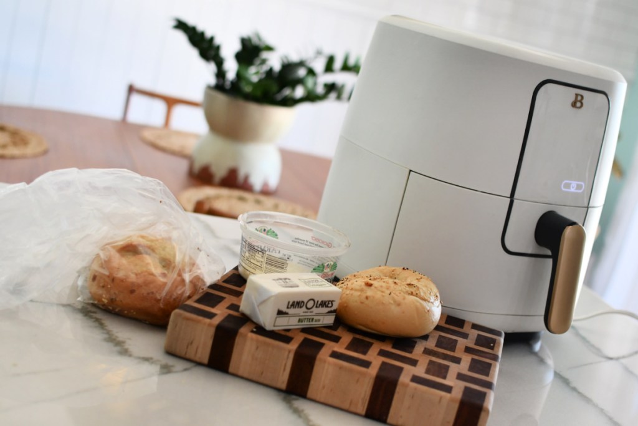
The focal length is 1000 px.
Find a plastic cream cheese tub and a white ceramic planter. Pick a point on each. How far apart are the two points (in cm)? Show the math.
Plastic cream cheese tub: pixel (289, 244), depth ≈ 100.0 cm
White ceramic planter: pixel (240, 143), depth ≈ 224.2 cm
Difference in the image plane ≈ 23.7 cm
Depth difference = 224.2 − 100.0 = 124.2 cm
Straight-line distance = √(difference in the image plane² + depth difference²) = √(23.7² + 124.2²) = 126.4 cm
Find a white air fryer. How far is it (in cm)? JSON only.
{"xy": [476, 169], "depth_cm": 105.2}
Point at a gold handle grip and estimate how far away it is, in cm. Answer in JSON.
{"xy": [562, 267], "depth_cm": 102.4}
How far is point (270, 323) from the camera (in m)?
0.910
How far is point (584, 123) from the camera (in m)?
1.068
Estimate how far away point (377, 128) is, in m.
1.105
